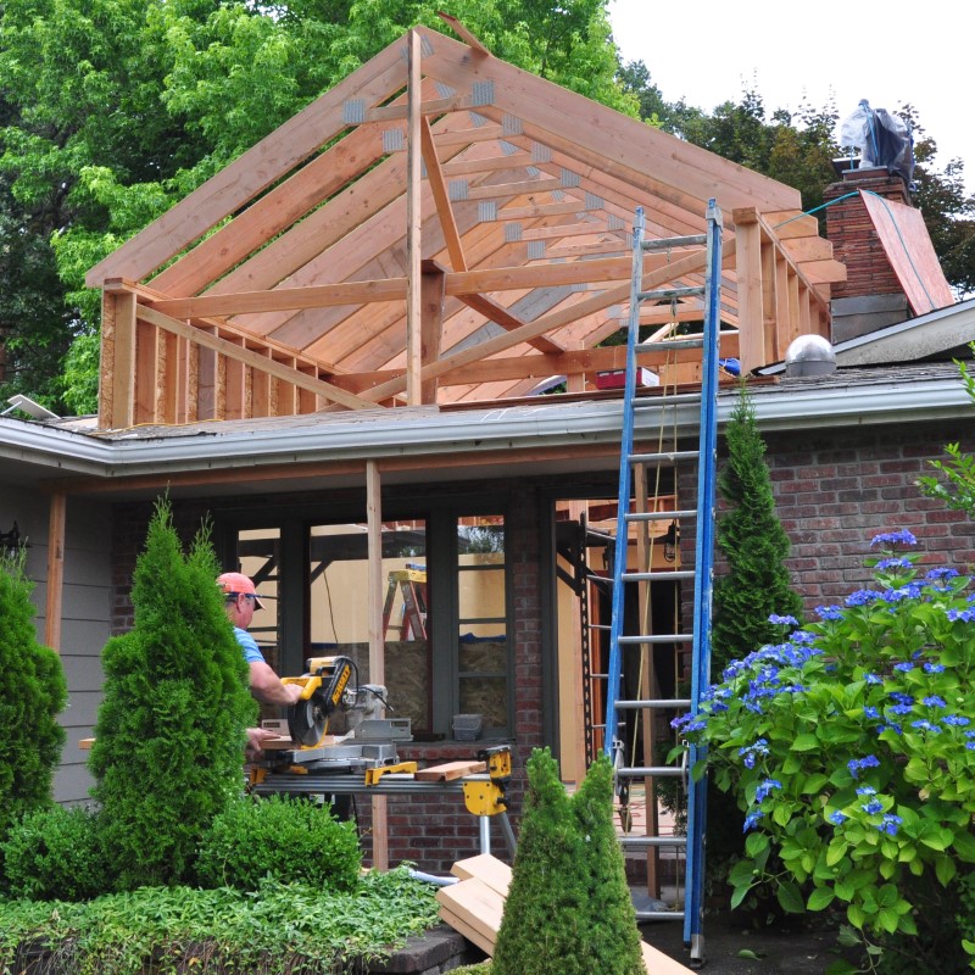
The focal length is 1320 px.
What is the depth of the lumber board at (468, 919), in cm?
528.1
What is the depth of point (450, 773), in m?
5.83
